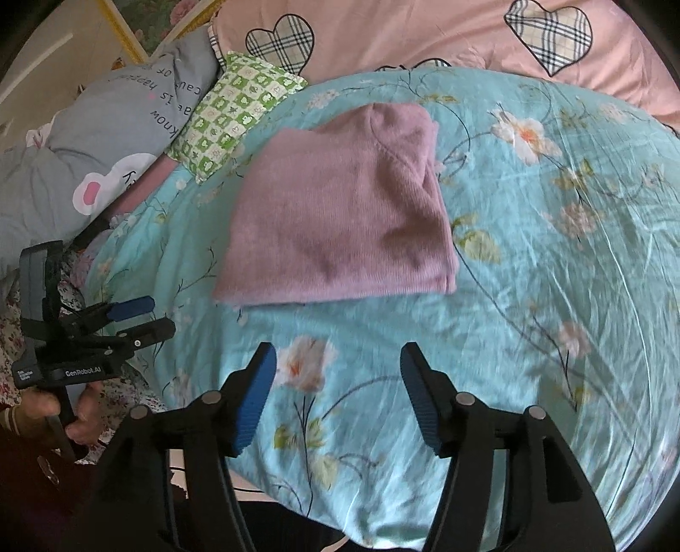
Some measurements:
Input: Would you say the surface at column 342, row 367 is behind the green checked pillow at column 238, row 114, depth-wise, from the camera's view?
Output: No
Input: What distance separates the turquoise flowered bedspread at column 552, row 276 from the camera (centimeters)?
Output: Estimated at 18 centimeters.
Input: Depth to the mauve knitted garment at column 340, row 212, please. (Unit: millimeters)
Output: 227 millimeters or so.
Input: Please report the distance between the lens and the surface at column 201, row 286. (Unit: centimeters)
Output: The camera is 32 centimeters from the surface at column 201, row 286.
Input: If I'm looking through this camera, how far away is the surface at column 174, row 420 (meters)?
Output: Its depth is about 0.06 meters.
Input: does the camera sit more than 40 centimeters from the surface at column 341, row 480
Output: No
